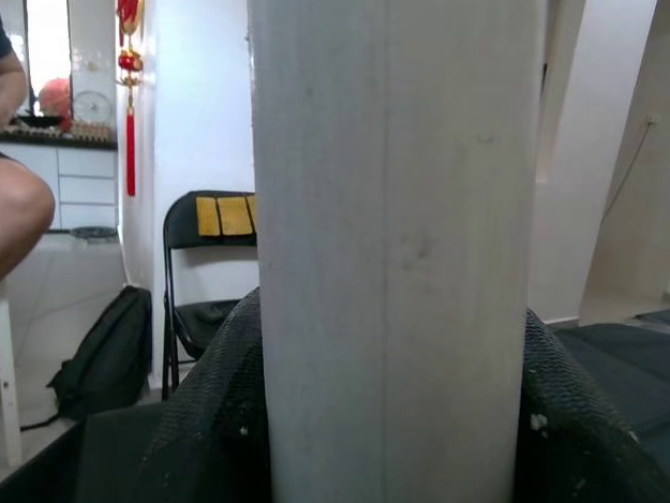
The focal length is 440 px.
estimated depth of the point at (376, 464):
6 centimeters
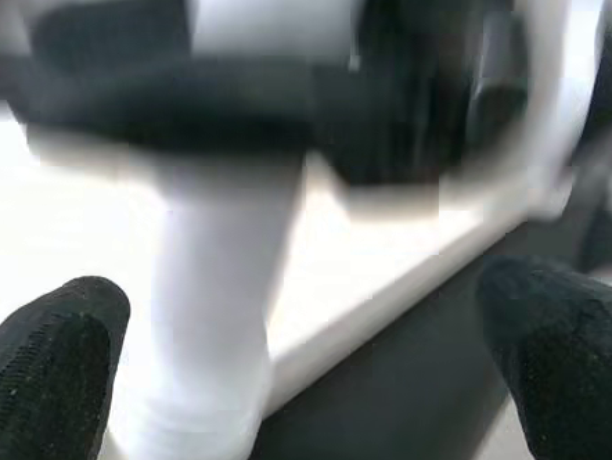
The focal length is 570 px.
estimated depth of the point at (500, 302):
10 centimeters
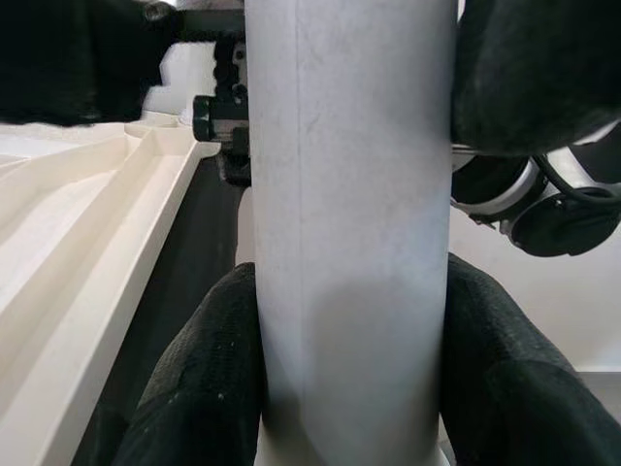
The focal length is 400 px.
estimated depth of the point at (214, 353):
6 centimeters
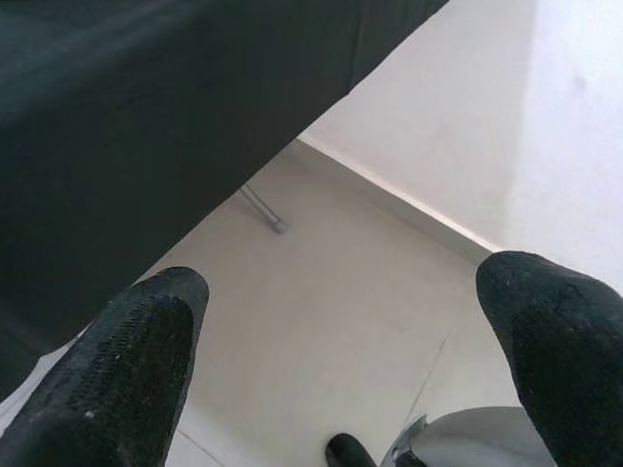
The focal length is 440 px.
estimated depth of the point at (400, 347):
94 centimeters
